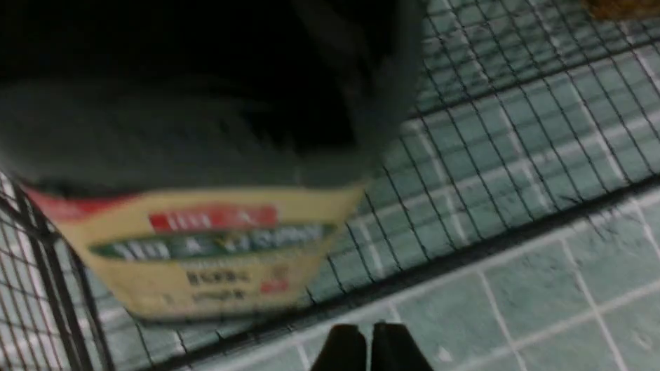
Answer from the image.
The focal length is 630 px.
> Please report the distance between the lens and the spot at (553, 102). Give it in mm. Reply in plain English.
The distance from the camera to the spot at (553, 102) comes out to 341 millimeters.
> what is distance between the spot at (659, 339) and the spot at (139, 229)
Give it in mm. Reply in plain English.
The real-world distance between the spot at (659, 339) and the spot at (139, 229) is approximately 277 millimeters.
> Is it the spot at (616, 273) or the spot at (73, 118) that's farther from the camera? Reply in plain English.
Comparing how far the spot at (616, 273) and the spot at (73, 118) are from the camera, the farther is the spot at (616, 273).
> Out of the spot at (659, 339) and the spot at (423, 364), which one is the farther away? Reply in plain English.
Comparing the spot at (659, 339) with the spot at (423, 364), the object at greater depth is the spot at (659, 339).
